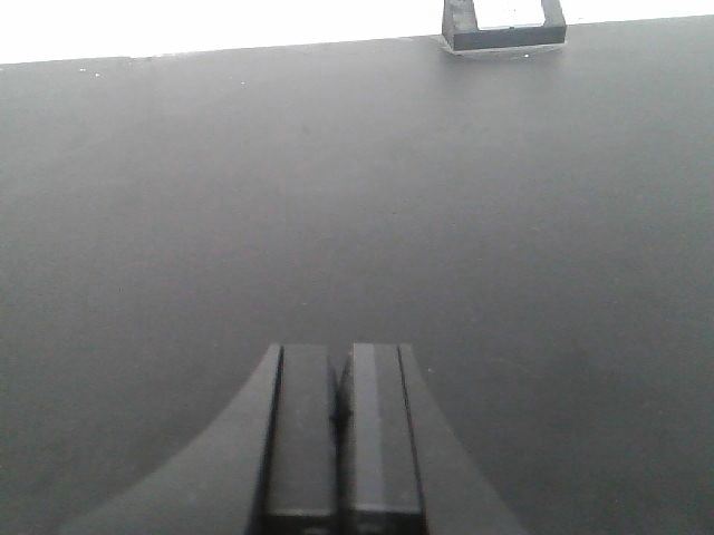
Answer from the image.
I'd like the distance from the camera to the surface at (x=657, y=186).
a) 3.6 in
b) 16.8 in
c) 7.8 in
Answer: b)
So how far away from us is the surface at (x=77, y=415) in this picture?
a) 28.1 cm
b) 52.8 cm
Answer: a)
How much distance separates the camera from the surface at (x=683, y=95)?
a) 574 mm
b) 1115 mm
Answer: a)
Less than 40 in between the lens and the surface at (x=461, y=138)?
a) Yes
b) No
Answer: a)
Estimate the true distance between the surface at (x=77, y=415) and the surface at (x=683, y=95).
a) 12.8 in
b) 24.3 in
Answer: b)
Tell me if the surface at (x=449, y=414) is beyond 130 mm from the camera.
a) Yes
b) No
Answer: a)
